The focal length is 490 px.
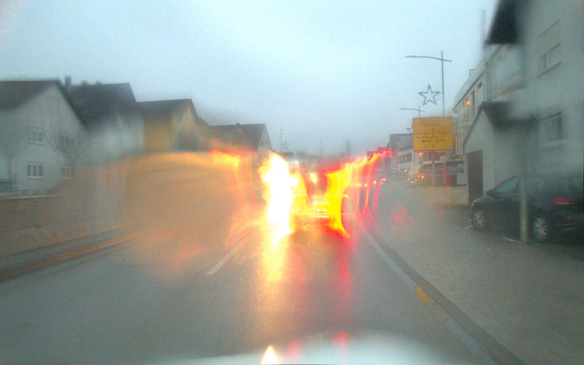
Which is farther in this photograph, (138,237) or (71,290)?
(138,237)

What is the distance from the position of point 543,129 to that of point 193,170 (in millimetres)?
45393

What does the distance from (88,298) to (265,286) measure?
7.92 ft

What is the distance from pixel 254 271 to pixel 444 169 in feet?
77.2

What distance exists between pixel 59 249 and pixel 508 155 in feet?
48.8

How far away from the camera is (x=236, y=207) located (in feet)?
85.9

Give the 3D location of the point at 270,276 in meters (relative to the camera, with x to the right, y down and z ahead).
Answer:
(-0.42, 1.48, 7.84)

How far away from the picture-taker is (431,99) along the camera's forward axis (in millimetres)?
29902

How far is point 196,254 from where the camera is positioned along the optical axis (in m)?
10.3

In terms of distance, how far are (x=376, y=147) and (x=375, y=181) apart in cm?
2985

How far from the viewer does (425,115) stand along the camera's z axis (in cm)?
2262

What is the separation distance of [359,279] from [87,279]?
4310 millimetres

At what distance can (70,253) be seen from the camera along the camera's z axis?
10255 mm

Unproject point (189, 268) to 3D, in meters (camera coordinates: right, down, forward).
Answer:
(-1.88, 1.48, 8.57)

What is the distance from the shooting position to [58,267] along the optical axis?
927 centimetres

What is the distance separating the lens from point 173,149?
67000 mm

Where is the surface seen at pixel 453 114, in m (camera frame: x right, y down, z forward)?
(7.13, -2.81, 22.37)

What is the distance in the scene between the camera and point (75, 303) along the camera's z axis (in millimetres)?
6416

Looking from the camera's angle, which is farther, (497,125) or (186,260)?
(497,125)

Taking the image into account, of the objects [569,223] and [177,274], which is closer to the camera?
[177,274]

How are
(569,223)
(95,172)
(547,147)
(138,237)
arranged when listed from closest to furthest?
(569,223) → (138,237) → (547,147) → (95,172)

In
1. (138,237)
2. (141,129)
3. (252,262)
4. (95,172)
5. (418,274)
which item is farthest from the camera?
(141,129)

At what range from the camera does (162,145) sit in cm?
6660
